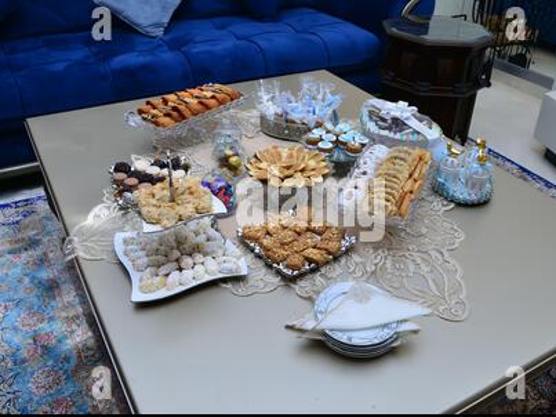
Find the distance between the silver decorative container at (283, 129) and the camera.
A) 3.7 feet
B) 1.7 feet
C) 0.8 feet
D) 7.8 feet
D

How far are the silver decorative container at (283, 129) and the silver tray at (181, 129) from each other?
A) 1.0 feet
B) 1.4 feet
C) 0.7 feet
A

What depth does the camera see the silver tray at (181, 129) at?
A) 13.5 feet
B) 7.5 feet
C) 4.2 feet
B

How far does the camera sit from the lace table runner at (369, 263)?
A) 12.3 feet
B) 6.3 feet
B

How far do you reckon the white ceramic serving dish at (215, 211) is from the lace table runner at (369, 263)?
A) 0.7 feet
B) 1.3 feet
B

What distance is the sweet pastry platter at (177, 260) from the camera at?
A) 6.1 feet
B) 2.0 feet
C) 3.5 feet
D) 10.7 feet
A

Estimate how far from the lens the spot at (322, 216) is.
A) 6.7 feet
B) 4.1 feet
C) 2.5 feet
A

